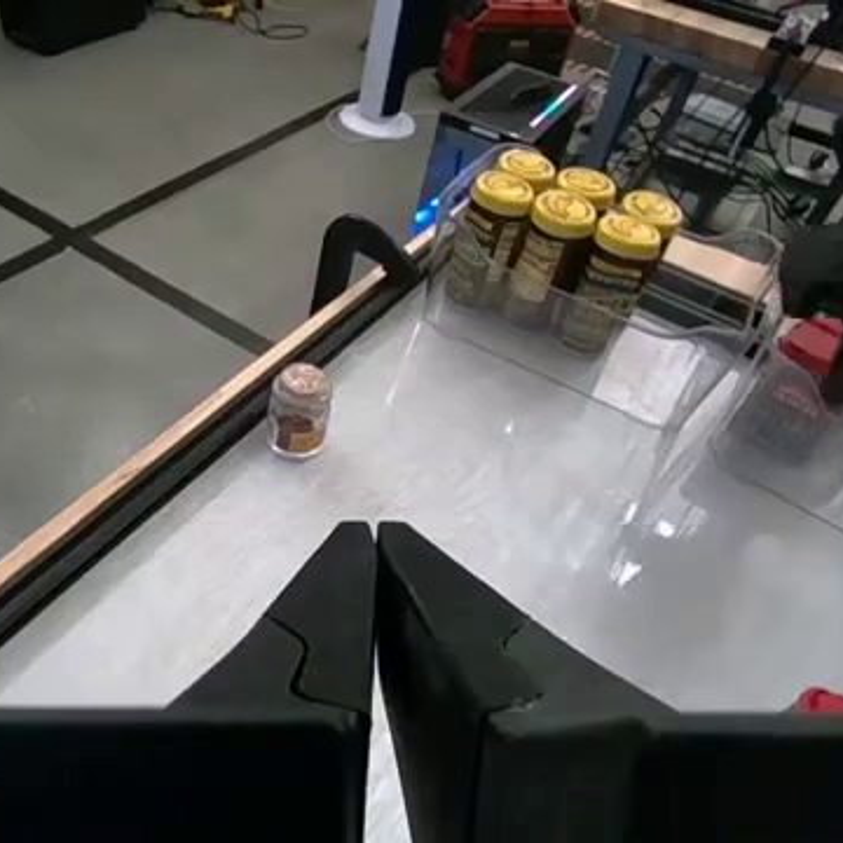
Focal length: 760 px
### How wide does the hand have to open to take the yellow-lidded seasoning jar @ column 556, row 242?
It measures about 49 mm.

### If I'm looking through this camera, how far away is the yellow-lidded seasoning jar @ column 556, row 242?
The camera is 590 mm from the yellow-lidded seasoning jar @ column 556, row 242.

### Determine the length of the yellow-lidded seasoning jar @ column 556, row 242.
It's about 111 mm long.

